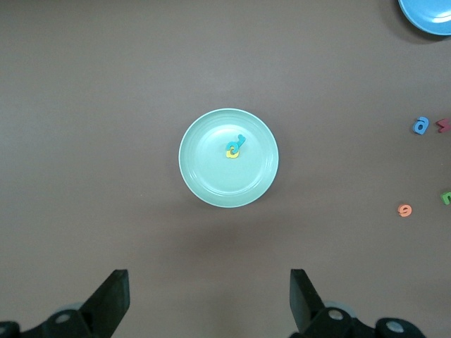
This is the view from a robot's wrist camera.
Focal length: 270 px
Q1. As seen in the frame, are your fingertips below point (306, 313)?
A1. no

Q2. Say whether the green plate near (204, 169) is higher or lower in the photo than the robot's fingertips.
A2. higher

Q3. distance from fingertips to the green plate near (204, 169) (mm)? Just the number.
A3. 402

